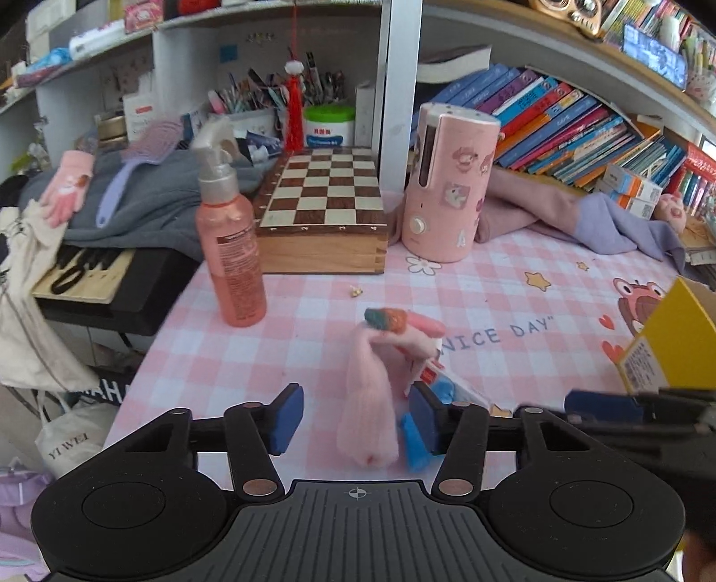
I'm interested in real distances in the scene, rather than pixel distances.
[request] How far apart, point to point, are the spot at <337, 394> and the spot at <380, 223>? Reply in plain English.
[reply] The straight-line distance between the spot at <337, 394> and the spot at <380, 223> is 17.1 centimeters.
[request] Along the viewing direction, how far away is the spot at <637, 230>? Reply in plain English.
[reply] The image puts the spot at <637, 230> at a depth of 44.6 centimeters.
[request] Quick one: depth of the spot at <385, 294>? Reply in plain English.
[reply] The range from the camera to the spot at <385, 294> is 32.1 centimeters.
